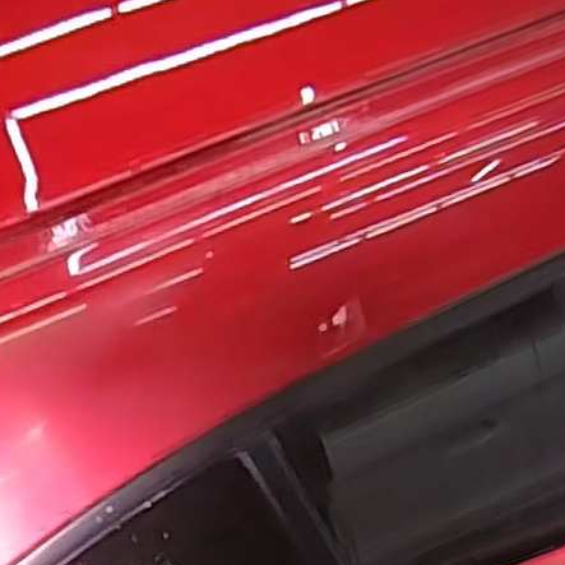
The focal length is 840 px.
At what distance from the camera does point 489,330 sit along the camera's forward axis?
1686 mm

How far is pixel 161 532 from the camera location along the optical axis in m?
0.539

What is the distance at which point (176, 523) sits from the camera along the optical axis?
53.5 centimetres

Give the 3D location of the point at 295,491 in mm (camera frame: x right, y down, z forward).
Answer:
(8, 139, 547)

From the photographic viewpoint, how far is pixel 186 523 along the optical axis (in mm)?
539

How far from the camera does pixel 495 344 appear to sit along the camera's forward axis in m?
1.691

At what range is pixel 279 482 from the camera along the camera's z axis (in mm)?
540

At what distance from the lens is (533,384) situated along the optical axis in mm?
1686

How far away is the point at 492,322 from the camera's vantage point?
1688 millimetres

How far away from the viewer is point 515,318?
168.7 cm

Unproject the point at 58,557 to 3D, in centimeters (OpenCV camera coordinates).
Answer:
(-13.8, 17.2, 52.1)

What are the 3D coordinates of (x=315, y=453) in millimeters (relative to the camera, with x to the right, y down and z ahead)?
(38, 201, 967)
